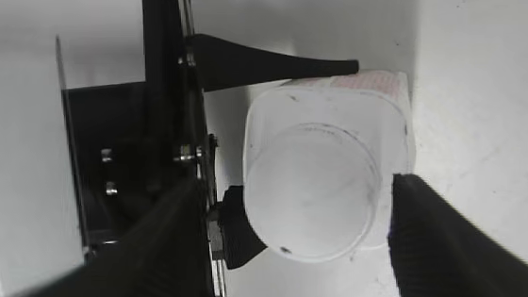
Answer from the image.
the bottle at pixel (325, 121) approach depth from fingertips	25 millimeters
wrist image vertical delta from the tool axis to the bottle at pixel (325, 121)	14 millimeters up
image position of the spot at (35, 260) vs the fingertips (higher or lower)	lower
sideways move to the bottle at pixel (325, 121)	8 millimeters right
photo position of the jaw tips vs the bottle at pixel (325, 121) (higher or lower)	lower
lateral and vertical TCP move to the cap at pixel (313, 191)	4 millimeters right, 4 millimeters up
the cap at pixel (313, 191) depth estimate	122 millimeters
